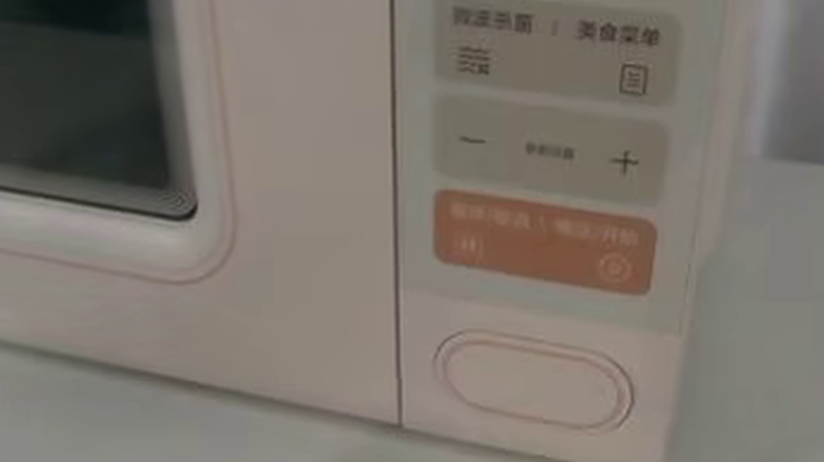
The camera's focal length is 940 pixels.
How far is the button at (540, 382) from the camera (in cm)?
26.8
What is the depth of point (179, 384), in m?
0.322
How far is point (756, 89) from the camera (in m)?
0.582
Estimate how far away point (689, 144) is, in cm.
22.5
